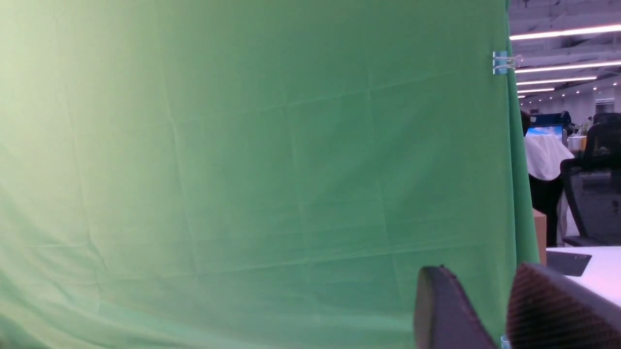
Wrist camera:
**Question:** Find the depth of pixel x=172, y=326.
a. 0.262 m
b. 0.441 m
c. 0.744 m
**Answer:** c

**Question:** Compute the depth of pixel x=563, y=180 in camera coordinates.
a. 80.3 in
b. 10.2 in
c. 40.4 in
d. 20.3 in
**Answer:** a

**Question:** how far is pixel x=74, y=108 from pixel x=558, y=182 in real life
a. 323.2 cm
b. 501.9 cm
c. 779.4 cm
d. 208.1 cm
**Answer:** d

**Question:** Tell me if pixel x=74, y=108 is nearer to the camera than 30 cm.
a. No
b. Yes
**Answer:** a

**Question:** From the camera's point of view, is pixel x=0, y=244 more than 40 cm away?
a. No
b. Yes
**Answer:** b

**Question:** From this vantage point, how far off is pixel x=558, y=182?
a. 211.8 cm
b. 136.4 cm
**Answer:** a

